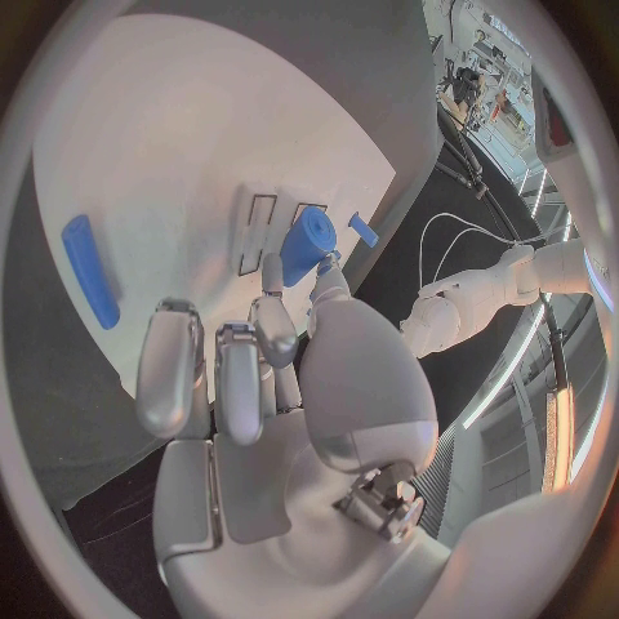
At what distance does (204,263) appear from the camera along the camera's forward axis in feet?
0.346

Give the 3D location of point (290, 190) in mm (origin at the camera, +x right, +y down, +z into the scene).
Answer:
(-9, -72, 119)

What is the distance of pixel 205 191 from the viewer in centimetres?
7.6

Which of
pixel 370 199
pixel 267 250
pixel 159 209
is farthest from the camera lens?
pixel 370 199

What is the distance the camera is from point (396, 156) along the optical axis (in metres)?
0.203

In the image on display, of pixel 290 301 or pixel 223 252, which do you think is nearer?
pixel 223 252

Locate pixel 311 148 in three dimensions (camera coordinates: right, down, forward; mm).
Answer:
(6, -92, 105)

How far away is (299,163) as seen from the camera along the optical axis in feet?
0.352

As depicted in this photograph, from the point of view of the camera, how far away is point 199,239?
0.091m

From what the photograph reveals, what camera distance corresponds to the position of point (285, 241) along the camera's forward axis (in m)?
0.129

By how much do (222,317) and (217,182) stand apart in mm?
109

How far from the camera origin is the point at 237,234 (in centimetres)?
10.7

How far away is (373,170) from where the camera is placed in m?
0.183

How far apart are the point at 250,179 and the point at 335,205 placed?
0.111 m

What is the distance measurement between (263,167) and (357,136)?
100mm

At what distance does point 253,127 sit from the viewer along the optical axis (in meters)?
0.070

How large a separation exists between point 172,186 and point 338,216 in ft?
0.573

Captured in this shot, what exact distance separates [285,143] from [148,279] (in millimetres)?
106

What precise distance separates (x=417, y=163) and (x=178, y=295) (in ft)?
1.524

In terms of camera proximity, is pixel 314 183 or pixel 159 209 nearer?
pixel 159 209

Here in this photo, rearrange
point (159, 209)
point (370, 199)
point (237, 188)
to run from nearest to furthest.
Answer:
point (159, 209) < point (237, 188) < point (370, 199)

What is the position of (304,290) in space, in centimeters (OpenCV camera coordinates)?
(0.3, -2.3, 27.3)

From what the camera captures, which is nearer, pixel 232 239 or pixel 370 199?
pixel 232 239
